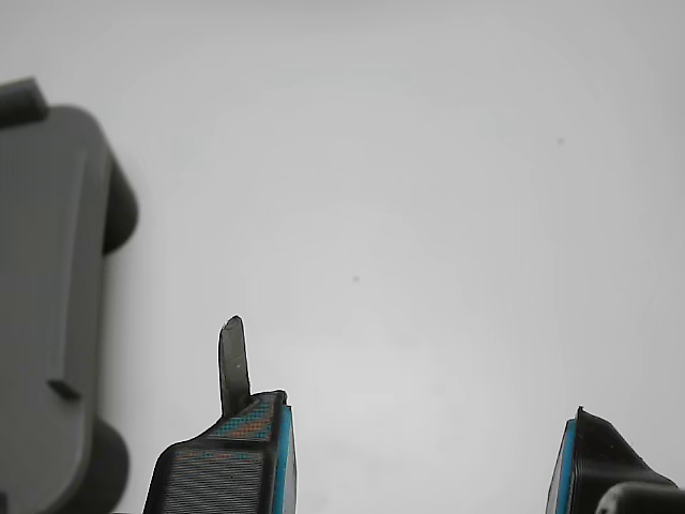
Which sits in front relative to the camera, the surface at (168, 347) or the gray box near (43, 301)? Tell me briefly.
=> the gray box near (43, 301)
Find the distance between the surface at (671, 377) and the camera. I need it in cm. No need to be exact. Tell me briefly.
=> It's about 29 cm away.
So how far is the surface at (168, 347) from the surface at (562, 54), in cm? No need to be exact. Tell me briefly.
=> roughly 25 cm
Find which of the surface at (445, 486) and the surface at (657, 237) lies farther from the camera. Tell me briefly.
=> The surface at (657, 237) is further.
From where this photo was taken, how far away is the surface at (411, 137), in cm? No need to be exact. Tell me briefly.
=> Approximately 34 cm.
